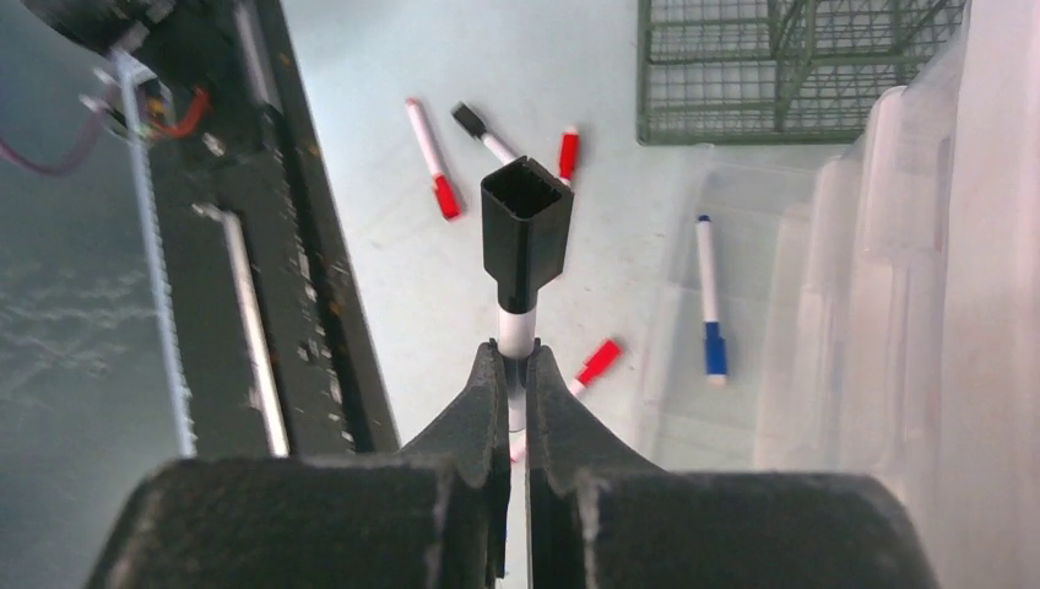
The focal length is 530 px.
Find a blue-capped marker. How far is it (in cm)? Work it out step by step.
Pixel: (716, 371)
Edges: (706, 215), (717, 385)
Apparent size = sqrt((717 - 706)**2 + (385 - 215)**2) = 170 px
Real size ~ 11.0 cm
Distance = focal length * real size / apparent size = 530 * 11.0 / 170 = 34.3 cm
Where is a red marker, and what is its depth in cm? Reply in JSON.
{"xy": [568, 146], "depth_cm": 37.7}
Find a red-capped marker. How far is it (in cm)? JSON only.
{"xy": [442, 187], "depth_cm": 38.9}
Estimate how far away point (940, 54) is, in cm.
19.7
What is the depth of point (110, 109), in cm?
46.8
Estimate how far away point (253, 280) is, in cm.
41.3
